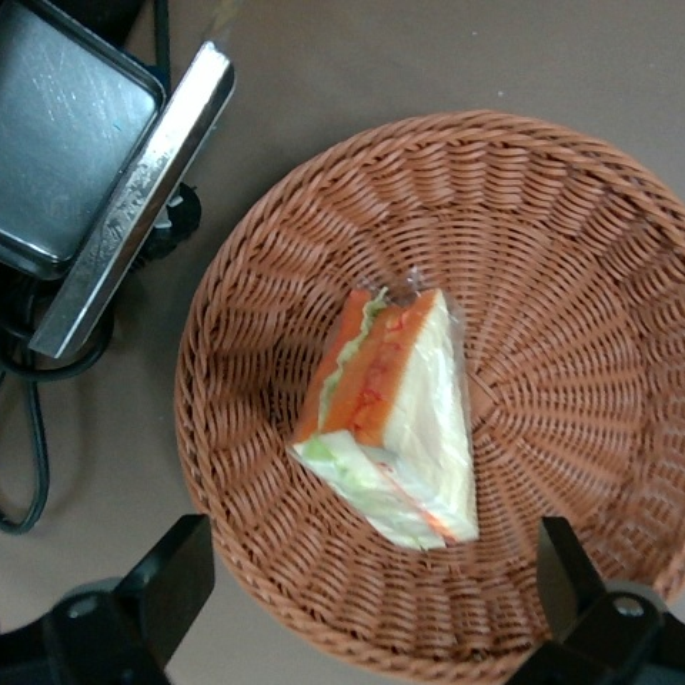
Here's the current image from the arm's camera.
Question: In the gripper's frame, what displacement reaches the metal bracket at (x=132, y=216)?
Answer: Left: 11.2 centimetres, then up: 9.6 centimetres, then forward: 9.2 centimetres.

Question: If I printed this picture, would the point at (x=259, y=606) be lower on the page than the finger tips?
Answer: Yes.

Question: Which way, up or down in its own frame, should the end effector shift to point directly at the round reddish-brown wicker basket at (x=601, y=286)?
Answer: Up.

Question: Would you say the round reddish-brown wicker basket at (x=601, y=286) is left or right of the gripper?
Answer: Right.

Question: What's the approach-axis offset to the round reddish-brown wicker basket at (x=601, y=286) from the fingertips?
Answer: 15.9 centimetres.

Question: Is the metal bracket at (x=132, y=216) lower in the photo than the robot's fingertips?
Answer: No.

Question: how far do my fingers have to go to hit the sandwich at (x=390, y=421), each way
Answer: Right: 0.1 centimetres, then up: 2.0 centimetres, then forward: 4.2 centimetres.

